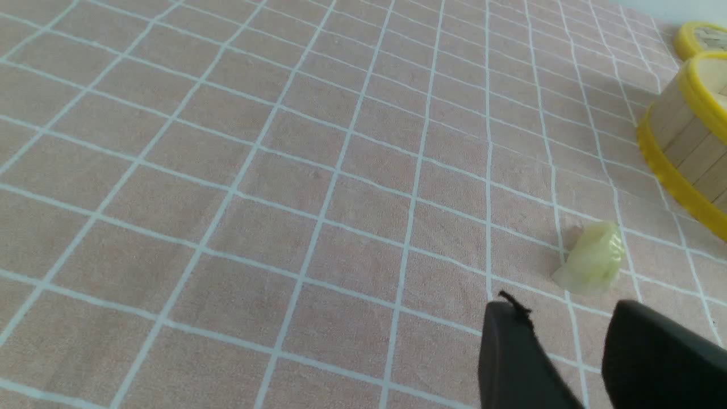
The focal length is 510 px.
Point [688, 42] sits 612 millimeters from the camera.
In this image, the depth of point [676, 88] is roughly 403 millimeters.
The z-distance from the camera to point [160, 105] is 297 millimeters.
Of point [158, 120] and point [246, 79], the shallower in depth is point [158, 120].
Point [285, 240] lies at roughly 259 millimeters from the camera.
